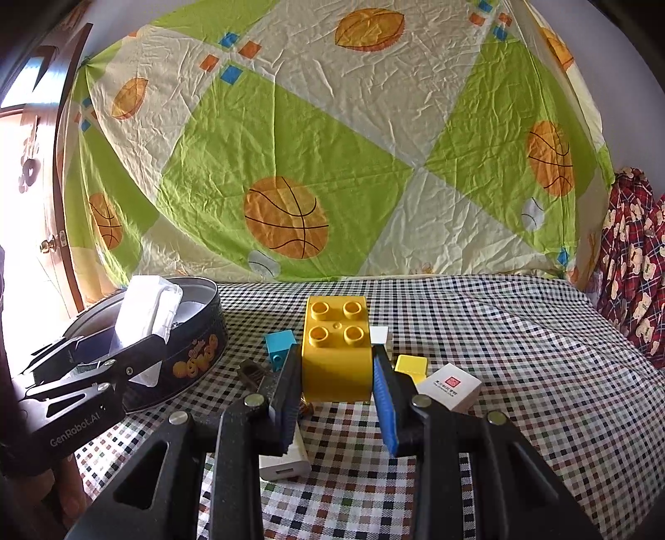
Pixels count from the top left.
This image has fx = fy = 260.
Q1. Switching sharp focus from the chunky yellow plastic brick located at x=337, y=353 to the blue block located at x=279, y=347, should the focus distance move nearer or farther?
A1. farther

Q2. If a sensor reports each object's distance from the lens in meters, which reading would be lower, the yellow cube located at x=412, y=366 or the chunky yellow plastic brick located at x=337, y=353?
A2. the chunky yellow plastic brick

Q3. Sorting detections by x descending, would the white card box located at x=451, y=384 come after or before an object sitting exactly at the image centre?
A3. before

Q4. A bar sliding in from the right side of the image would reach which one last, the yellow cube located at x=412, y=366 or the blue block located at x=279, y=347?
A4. the blue block

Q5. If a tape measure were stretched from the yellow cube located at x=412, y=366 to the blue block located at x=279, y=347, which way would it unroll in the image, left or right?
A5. left

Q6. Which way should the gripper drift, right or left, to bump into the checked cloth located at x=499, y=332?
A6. right

